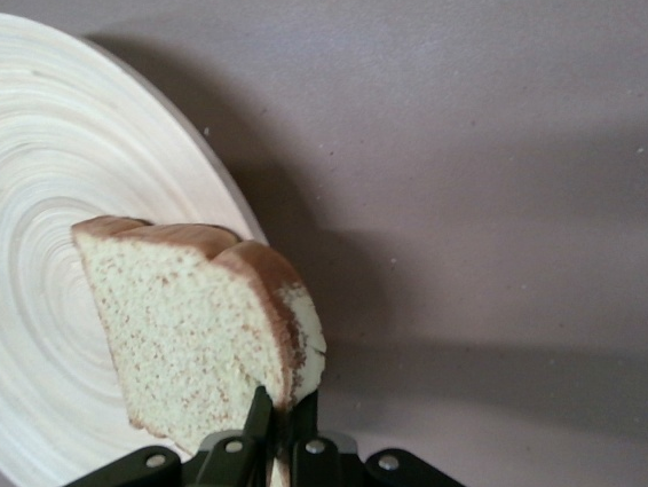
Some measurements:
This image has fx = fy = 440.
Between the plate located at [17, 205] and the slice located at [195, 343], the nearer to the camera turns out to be the slice.
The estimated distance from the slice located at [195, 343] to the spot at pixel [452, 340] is 104 millimetres.
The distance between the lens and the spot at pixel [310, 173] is 186 millimetres.
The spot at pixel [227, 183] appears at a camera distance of 172 millimetres.
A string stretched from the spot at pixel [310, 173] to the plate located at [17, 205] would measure 175 millimetres.
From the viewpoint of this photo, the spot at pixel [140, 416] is 213 millimetres away.
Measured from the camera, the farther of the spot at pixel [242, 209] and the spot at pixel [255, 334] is the spot at pixel [242, 209].
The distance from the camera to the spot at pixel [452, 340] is 183 millimetres.
